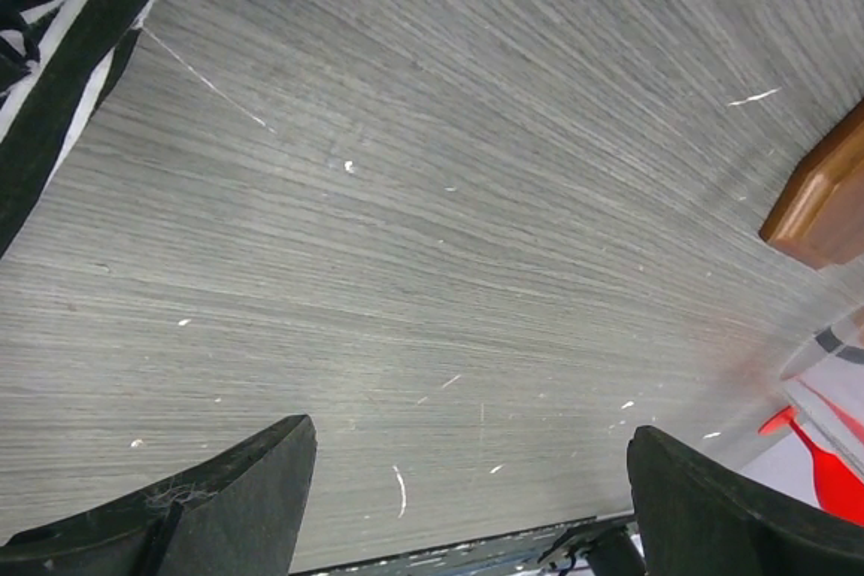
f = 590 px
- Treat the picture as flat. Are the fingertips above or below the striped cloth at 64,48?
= below
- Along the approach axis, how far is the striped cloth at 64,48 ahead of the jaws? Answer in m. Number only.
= 0.033
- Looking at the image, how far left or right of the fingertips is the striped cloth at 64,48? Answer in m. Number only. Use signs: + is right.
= -0.076
